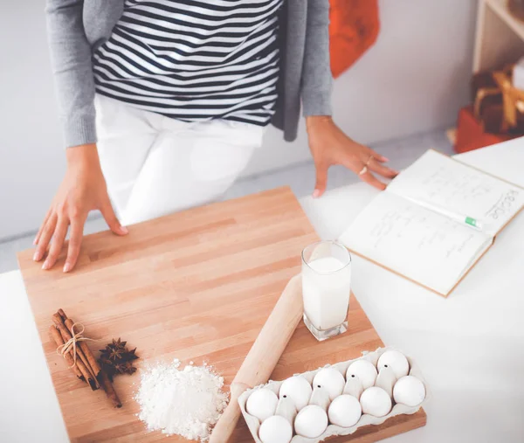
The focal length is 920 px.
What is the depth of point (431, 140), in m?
2.733
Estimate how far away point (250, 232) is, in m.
1.441
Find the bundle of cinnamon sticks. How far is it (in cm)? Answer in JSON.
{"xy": [81, 357], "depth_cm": 125.9}
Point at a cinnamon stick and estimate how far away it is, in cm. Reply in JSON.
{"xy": [78, 350], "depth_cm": 126.8}
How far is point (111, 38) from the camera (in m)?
1.473
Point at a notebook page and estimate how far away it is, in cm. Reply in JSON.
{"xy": [415, 241], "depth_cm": 141.5}
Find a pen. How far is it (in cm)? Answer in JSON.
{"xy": [450, 214], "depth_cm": 145.0}
